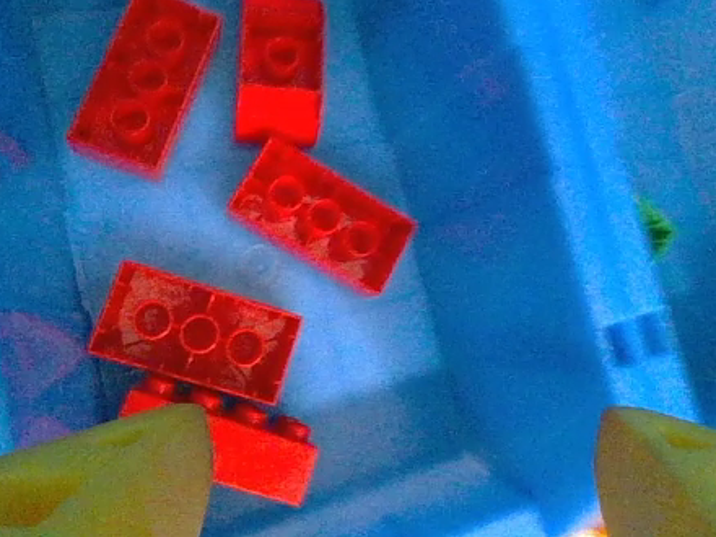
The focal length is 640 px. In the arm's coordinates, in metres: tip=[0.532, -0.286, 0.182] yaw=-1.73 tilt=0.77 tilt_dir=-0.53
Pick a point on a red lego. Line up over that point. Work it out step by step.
Red lego: at (126, 126)
Spot straight below the gripper: (273, 390)
Error right in the picture ~ -0.056 m
Error up in the picture ~ 0.090 m
Picture right, in the arm's axes = (cos(yaw), sin(yaw)) = (cos(-1.73), sin(-1.73)) = (-0.159, -0.987)
Picture up, in the arm's axes = (-sin(yaw), cos(yaw)) = (0.987, -0.159)
Move = error right * picture right + error up * picture up = -0.056 * (-0.159, -0.987) + 0.090 * (0.987, -0.159) = (0.098, 0.041) m
Goal = tip + move = (0.532, -0.286) + (0.098, 0.041) = (0.630, -0.245) m
Length of the move = sqrt(0.098**2 + 0.041**2) = 0.106 m
Lined up to begin with (within 0.02 m)? 0.106 >= 0.02, so no
